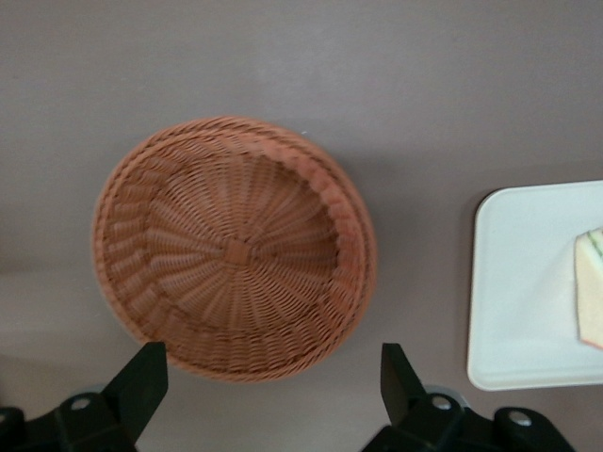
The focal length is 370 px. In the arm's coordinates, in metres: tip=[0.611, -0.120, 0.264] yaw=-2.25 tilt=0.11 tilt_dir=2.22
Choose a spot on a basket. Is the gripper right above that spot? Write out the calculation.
Basket: pixel (236, 250)
Spot straight below the gripper: (297, 217)
Offset right in the image ≈ -0.071 m
Offset up in the image ≈ -0.039 m
Image right, in the arm's axes = (cos(yaw), sin(yaw)) = (cos(-2.25), sin(-2.25)) = (-0.628, -0.778)
Image up, in the arm's axes = (-sin(yaw), cos(yaw)) = (0.778, -0.628)
Move = offset right * image right + offset up * image up = -0.071 * (-0.628, -0.778) + (-0.039) * (0.778, -0.628) = (0.014, 0.080) m
Goal = tip + move = (0.611, -0.120) + (0.014, 0.080) = (0.625, -0.040) m
Length of the move = sqrt(0.014^2 + 0.080^2) = 0.081 m
Lined up (within 0.02 m)? 0.081 >= 0.02, so no
